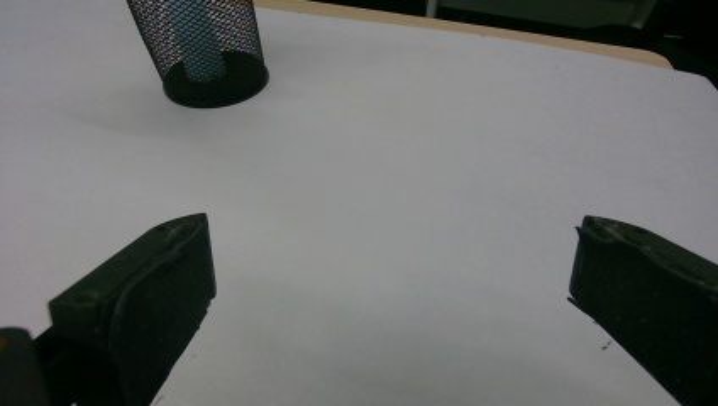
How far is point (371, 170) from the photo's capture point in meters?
0.230

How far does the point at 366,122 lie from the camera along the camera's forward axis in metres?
0.264

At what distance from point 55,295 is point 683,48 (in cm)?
116.3

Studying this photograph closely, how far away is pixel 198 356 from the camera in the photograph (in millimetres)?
150

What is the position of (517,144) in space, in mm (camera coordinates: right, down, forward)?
(108, -39, 250)

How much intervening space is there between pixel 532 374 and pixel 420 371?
0.148 ft

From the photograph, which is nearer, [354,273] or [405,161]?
[354,273]

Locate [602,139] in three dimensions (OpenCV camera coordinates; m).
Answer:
(0.170, -0.044, 0.255)

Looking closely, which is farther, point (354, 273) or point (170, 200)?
point (170, 200)

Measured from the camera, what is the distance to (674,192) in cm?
22.0

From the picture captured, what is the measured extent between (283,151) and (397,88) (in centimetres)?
11.4

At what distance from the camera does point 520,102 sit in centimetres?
28.7

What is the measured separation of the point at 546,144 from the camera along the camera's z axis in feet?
0.821

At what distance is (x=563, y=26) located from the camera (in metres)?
1.445

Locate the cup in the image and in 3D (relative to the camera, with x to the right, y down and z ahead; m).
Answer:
[204, 44], at (-0.103, -0.105, 0.244)

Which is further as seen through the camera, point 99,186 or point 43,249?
point 99,186

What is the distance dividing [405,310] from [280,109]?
0.180m

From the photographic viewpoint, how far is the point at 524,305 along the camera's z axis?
0.551 ft
